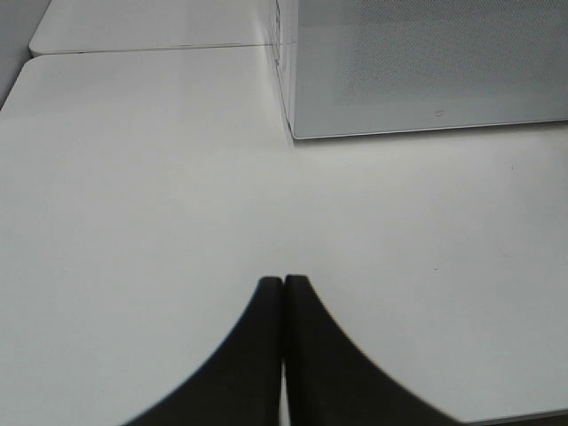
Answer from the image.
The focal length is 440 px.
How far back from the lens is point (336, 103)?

~49.2 centimeters.

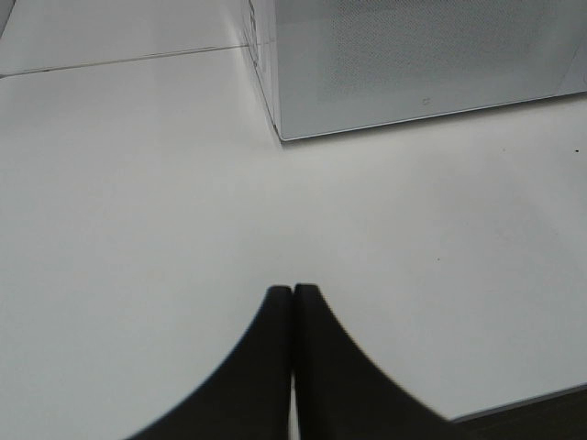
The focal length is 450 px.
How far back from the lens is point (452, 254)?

~42.8 centimeters.

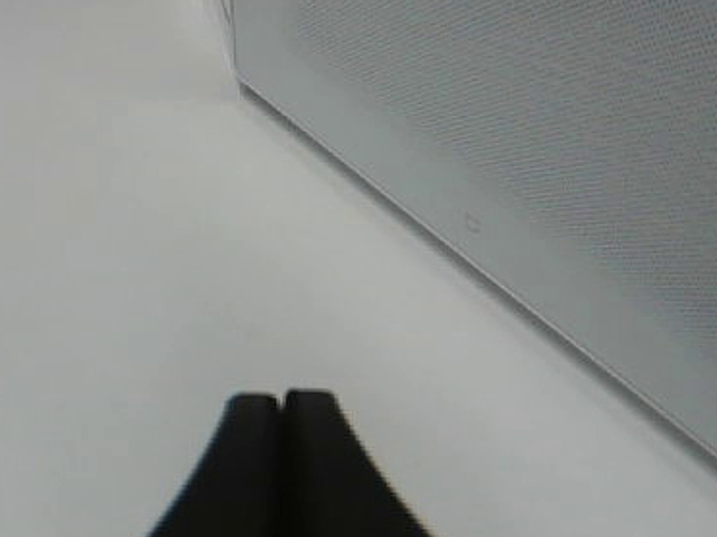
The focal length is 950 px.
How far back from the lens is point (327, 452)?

~10.1 centimeters.

